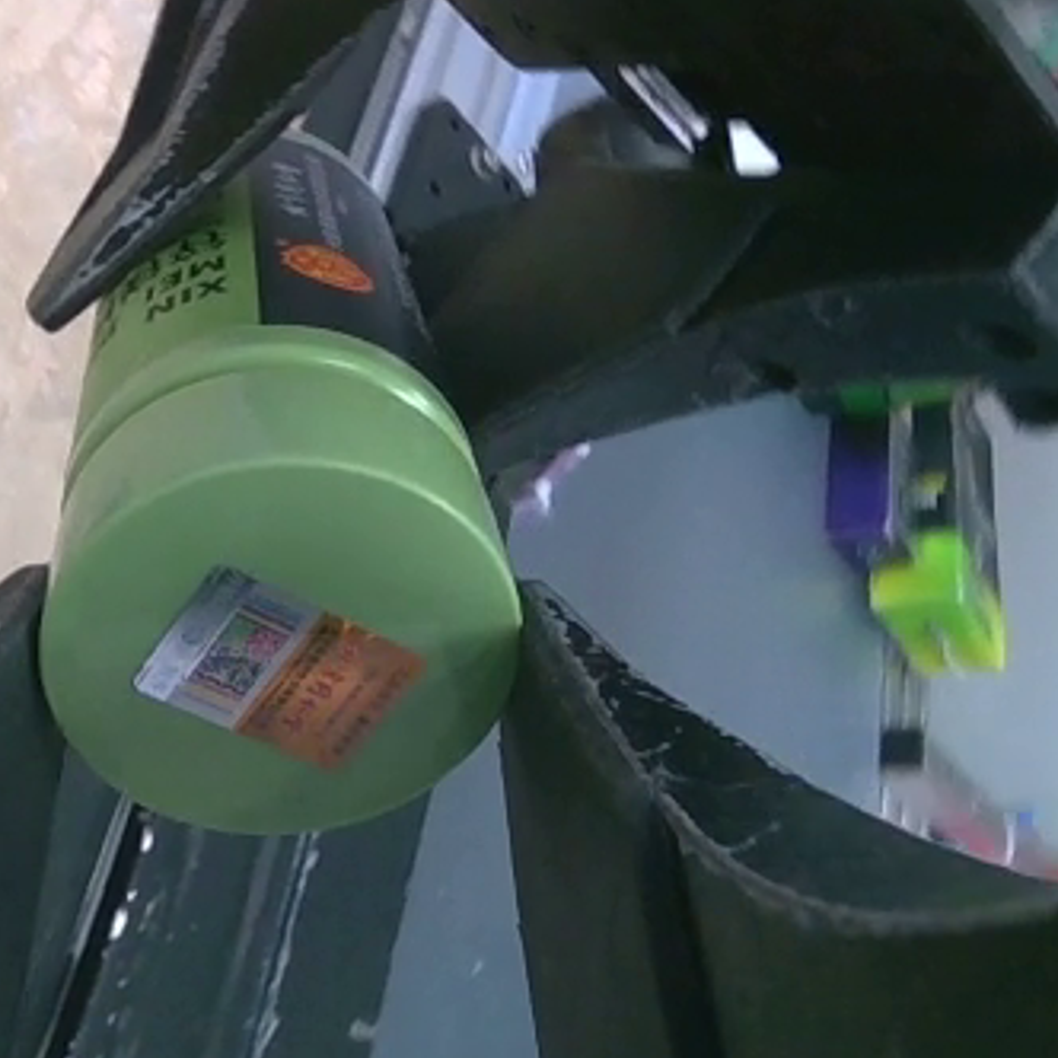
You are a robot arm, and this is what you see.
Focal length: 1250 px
(1) Determine the length of the green pill bottle at [285, 616]. Use a full sentence.
Solution: The real-world length of the green pill bottle at [285, 616] comes to approximately 7.4cm.
(2) will need to grip the green pill bottle at [285, 616], how wide is it
Use a full sentence.
Solution: Width-wise, the green pill bottle at [285, 616] comes in at 4.6cm.
(3) What's the depth of the green pill bottle at [285, 616] in this frame? Use a full sentence.
Solution: Seen from the camera, the green pill bottle at [285, 616] lies at a depth of 12.5cm.
